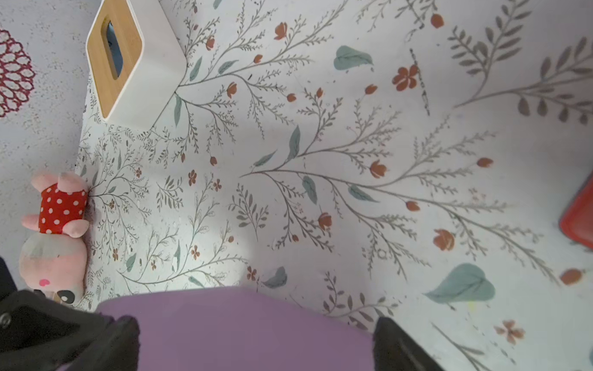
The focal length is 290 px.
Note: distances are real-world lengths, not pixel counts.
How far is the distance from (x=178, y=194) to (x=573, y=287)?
0.330 m

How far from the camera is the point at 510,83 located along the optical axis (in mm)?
179

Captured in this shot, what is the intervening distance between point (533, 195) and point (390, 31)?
0.425 feet

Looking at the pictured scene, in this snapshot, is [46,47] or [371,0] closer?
[371,0]

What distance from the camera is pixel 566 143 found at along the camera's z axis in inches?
6.52

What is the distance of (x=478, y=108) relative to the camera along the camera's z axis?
7.32 inches

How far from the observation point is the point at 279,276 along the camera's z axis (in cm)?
25.1

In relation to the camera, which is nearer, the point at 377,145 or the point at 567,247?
the point at 567,247

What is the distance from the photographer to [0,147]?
1.585 feet

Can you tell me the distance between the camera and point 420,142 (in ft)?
0.657

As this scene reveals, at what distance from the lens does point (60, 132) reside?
56.2 cm

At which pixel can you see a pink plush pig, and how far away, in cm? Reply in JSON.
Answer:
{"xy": [56, 230], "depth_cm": 42.9}

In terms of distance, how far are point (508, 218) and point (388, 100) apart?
9.5 centimetres

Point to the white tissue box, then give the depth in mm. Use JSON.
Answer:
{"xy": [154, 61], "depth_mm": 310}

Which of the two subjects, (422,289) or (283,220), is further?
(283,220)

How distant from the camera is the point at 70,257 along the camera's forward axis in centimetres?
42.9

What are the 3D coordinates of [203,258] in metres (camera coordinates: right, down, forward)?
(-0.103, 0.073, 0.305)

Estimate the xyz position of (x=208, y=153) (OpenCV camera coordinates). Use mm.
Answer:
(-101, -34, 313)

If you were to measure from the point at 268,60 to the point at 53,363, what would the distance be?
0.845ft
